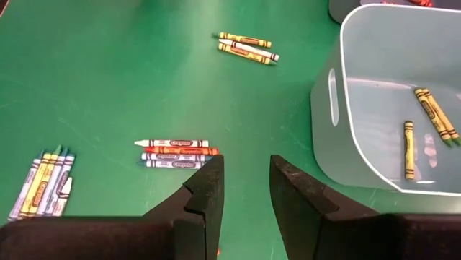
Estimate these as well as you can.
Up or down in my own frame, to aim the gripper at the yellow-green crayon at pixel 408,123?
Down
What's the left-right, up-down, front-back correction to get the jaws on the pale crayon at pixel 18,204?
Left: 25.0 cm, down: 11.8 cm, forward: 11.9 cm
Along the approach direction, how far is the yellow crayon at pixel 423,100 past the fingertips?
23.0 cm
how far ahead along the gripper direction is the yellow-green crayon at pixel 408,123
20.6 cm
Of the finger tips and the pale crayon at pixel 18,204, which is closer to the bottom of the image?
The pale crayon at pixel 18,204
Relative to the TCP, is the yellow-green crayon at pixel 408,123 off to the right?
Yes
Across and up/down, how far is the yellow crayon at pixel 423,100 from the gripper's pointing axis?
Right: 26.7 cm, down: 2.5 cm
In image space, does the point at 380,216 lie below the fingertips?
Yes
